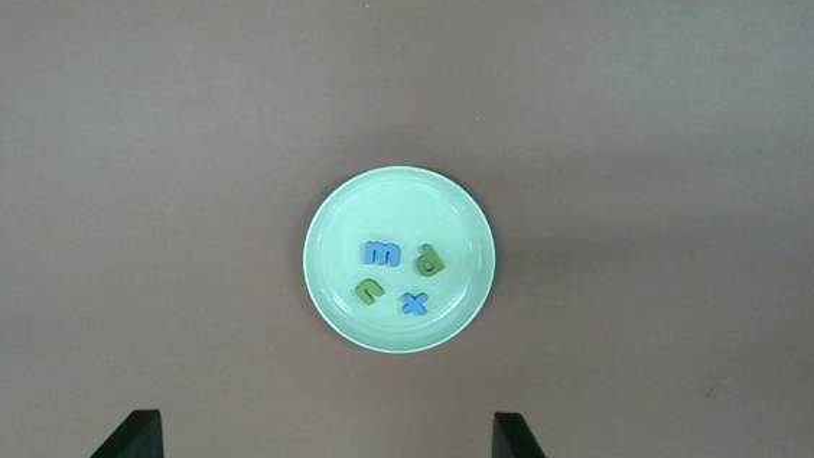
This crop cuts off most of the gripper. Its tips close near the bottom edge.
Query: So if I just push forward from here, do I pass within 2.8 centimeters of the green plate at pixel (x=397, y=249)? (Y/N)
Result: N
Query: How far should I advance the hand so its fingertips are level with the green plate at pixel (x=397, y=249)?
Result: 441 millimeters
